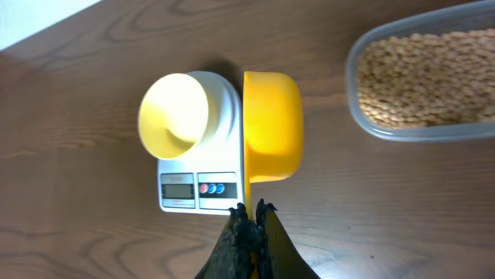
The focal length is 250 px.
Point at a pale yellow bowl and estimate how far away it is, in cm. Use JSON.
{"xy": [175, 108], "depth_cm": 39.0}
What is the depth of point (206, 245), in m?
0.385
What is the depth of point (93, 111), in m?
0.548
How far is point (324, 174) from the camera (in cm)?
32.6
